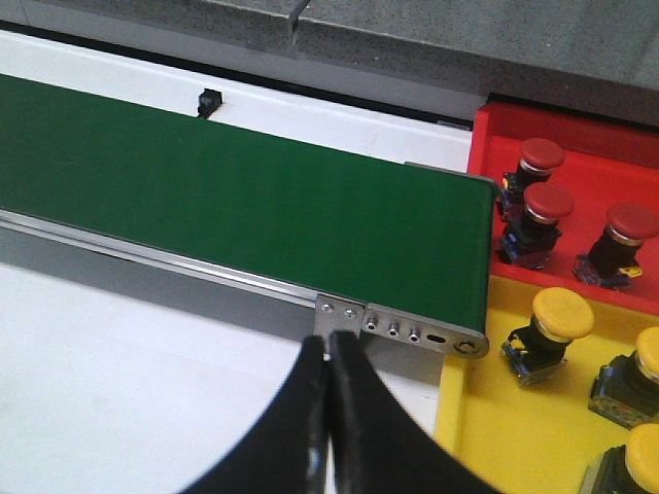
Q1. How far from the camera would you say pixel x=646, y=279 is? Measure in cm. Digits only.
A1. 44.4

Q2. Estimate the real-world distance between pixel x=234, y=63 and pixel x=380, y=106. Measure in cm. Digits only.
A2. 18.7

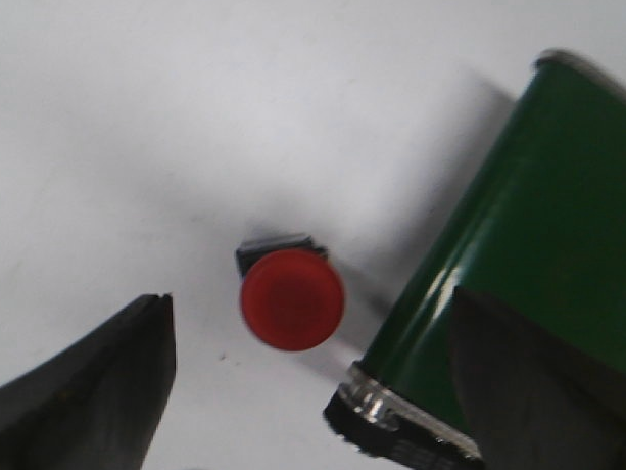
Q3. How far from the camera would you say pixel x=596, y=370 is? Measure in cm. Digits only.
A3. 8.1

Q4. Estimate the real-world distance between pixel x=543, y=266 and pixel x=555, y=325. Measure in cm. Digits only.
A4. 2.4

